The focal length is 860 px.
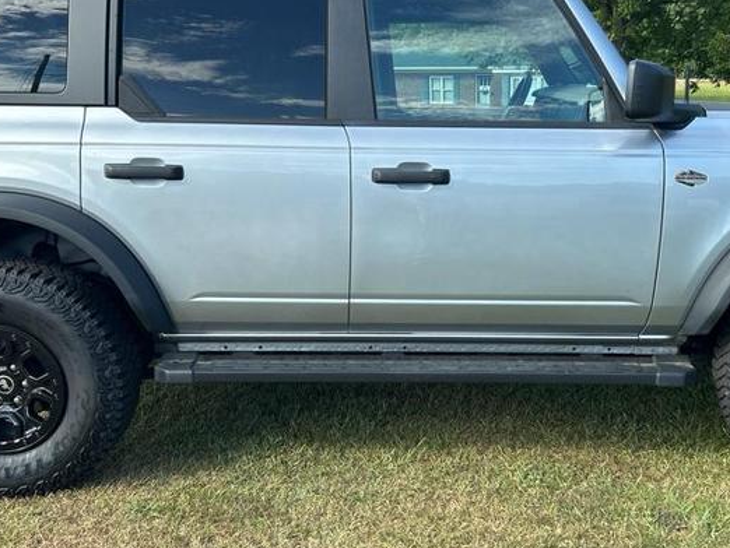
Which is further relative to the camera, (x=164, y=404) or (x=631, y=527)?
(x=164, y=404)

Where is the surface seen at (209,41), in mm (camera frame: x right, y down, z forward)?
(-561, -845, 3134)

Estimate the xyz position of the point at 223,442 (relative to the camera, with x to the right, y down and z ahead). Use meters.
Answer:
(-0.58, 0.69, 3.58)

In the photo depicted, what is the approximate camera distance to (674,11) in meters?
20.4

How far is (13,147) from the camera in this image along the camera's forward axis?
3.08 m

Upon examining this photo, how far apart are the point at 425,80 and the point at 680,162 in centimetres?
97

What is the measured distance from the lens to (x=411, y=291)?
311 centimetres

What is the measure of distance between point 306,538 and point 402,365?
2.24 ft

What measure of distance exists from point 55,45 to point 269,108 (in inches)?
31.4

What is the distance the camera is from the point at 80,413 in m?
3.13

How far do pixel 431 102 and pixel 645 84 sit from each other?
2.52 feet

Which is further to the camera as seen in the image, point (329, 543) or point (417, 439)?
point (417, 439)

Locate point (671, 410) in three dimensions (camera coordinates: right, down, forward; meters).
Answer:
(1.39, 0.62, 3.79)

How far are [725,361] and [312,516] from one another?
5.21 feet

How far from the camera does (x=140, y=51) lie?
3.14 meters

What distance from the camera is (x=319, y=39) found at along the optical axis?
312 centimetres

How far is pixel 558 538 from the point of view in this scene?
9.11 ft

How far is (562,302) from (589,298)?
98mm

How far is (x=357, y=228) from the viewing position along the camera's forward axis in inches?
120

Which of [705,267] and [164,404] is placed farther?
[164,404]

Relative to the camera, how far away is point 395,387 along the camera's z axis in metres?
4.12
